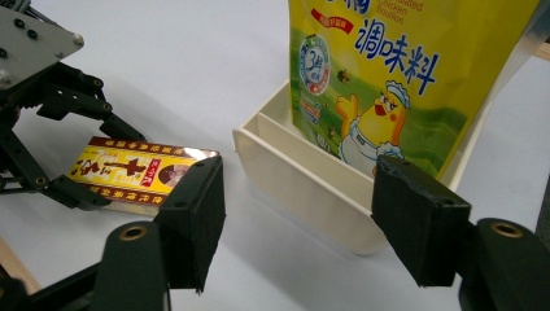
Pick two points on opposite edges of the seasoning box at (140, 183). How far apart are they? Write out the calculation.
Physical size ≈ 6.3 cm
Edge pixels: (136, 212), (146, 142)
Size in the image = sqrt((146 - 136)^2 + (212 - 142)^2) = 71 px
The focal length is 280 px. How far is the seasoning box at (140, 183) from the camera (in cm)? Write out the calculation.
Distance from the camera = focal length * physical size / size in the image = 280 * 6.3 / 71 = 24.8 cm
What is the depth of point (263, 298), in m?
0.20
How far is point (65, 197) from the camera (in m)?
0.21
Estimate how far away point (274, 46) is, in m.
0.36
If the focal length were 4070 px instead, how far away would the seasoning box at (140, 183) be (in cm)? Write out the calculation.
Distance from the camera = focal length * physical size / size in the image = 4070 * 6.3 / 71 = 361.1 cm
